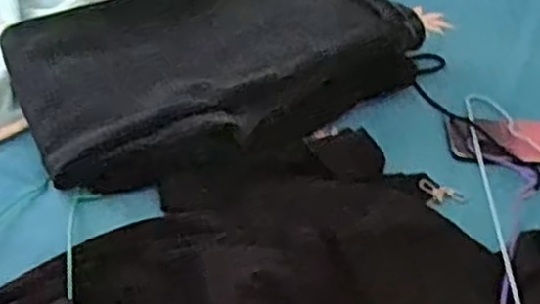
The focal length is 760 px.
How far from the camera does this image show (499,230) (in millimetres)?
796

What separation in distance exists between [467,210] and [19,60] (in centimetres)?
56.5

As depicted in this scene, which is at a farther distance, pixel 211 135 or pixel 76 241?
pixel 211 135

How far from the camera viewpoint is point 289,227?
0.750 meters

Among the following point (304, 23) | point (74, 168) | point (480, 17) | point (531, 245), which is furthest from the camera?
point (480, 17)

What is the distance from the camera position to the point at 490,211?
82.4 centimetres

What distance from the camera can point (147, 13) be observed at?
1.007m

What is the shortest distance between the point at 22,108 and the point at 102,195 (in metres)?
0.157

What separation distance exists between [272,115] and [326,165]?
0.089 metres

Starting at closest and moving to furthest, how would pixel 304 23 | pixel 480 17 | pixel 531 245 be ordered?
pixel 531 245, pixel 304 23, pixel 480 17

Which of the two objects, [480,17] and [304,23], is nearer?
[304,23]

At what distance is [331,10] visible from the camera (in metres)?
0.954

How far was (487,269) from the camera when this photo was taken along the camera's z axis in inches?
29.57

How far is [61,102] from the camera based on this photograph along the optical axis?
0.898 meters

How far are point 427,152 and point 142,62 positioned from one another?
366 mm

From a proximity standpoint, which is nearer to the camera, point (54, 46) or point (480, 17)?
point (54, 46)

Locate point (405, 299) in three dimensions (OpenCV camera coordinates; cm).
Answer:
(12.3, 13.5, 70.6)

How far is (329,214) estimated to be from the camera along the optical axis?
2.563ft

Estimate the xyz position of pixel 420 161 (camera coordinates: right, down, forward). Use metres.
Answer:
(0.176, 0.011, 0.905)

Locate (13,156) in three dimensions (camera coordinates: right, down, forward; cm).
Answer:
(-29.3, 0.6, 85.5)

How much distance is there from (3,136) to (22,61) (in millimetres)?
115

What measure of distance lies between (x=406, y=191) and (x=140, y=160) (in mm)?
299

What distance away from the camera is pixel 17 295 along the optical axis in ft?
2.297
